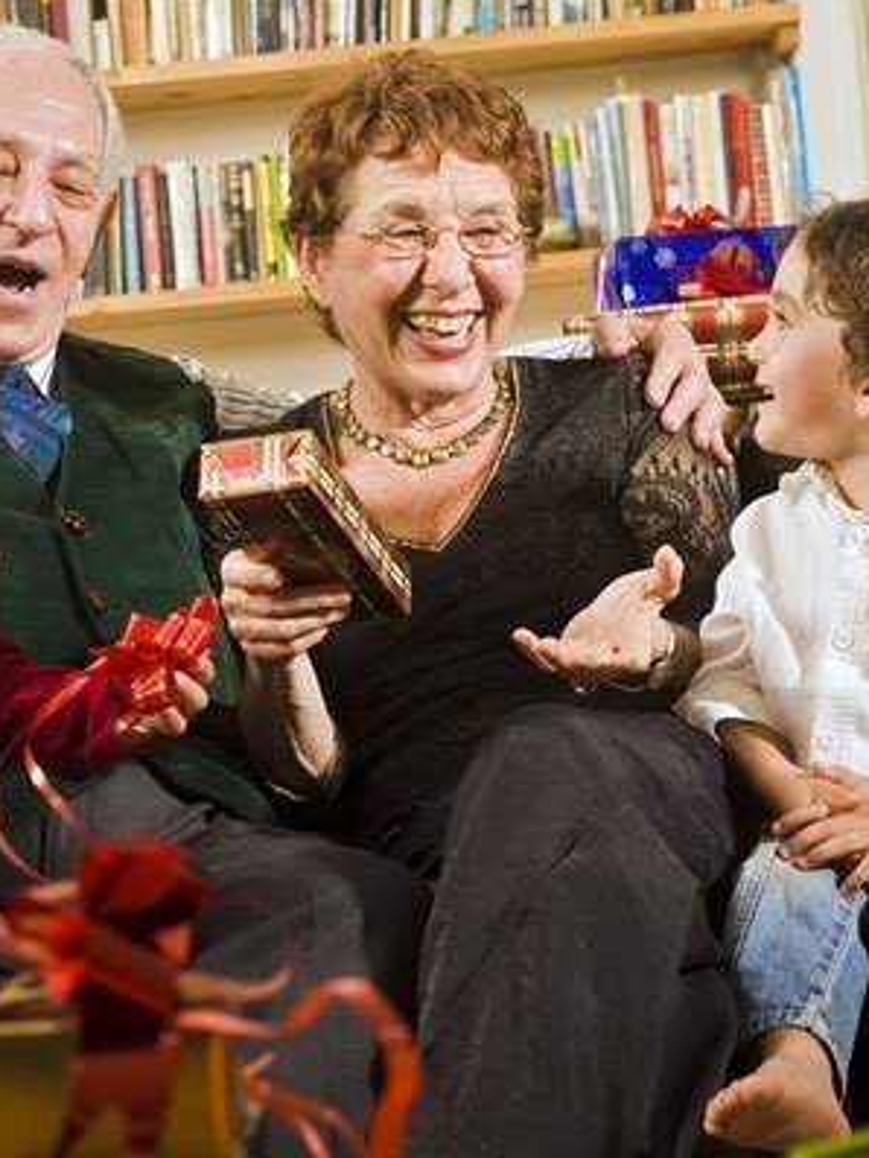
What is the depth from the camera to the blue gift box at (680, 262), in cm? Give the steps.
Edge pixels: (594, 273), (779, 259)
Actual size parallel to the image plane: about 19.4 cm
Apparent size = sqrt((779 - 594)^2 + (273 - 259)^2) = 186 px
Focal length: about 2510 px
Depth = focal length * actual size / apparent size = 2510 * 19.4 / 186 = 261.8 cm
